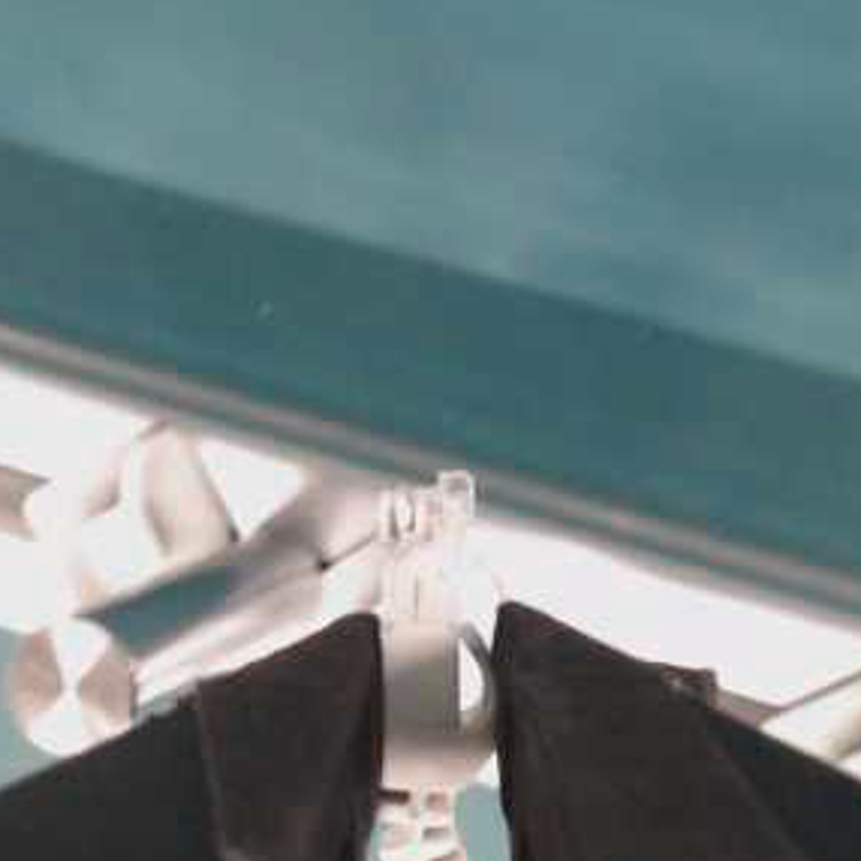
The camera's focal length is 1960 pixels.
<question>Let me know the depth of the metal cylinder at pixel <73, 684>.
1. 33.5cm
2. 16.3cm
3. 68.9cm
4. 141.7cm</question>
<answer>2.</answer>
